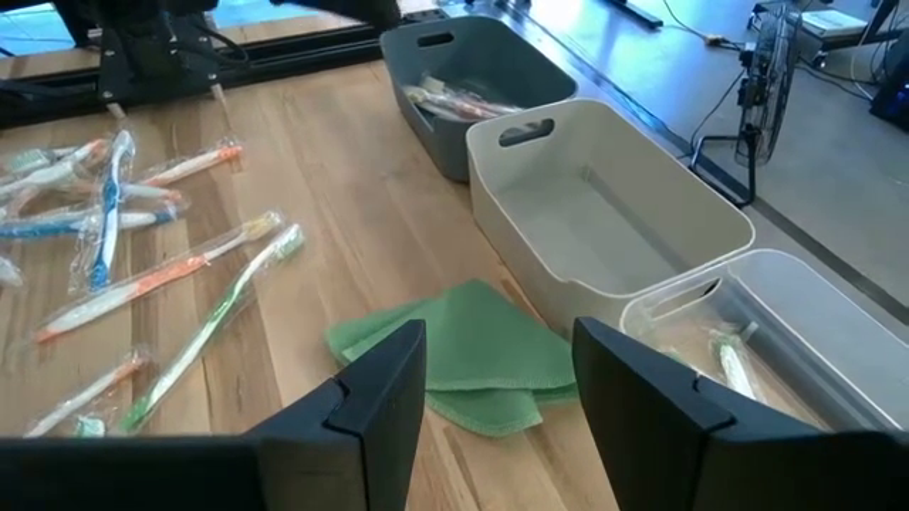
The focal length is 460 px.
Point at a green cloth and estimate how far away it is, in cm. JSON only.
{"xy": [500, 371], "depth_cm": 29.2}
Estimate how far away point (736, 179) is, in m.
1.796
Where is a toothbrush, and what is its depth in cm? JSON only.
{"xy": [286, 243], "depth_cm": 37.7}
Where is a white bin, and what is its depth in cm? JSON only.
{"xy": [601, 220], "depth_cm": 41.3}
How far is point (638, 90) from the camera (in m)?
2.272
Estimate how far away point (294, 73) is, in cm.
57.5
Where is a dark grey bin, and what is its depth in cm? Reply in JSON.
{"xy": [465, 50], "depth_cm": 54.1}
